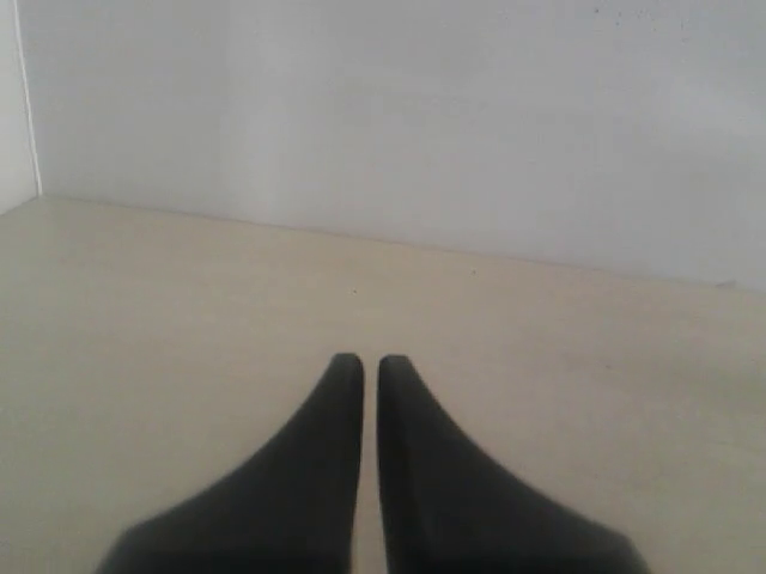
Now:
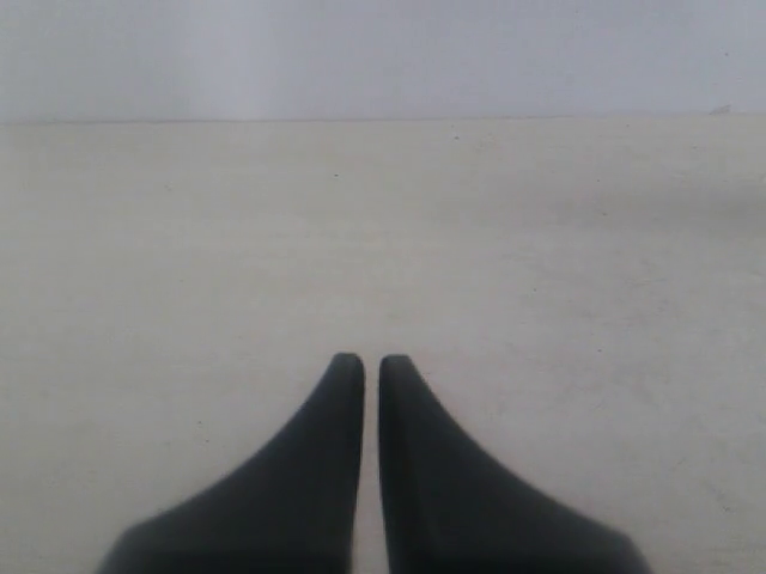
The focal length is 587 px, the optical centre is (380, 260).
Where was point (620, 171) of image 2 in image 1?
[627, 332]
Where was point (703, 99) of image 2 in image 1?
[710, 274]
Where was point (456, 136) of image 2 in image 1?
[474, 272]
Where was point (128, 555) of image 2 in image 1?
on the gripper
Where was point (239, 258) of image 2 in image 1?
[254, 362]
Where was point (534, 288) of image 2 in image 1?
[536, 439]
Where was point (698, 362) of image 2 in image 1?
[692, 545]
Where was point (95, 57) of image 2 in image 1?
[153, 150]
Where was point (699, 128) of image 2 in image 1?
[705, 301]
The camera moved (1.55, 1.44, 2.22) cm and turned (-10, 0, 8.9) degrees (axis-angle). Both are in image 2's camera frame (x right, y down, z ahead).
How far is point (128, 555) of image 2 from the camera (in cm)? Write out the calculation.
Match in image 1: it moves with the camera, so can't triangulate
Estimated depth: about 5.1 cm
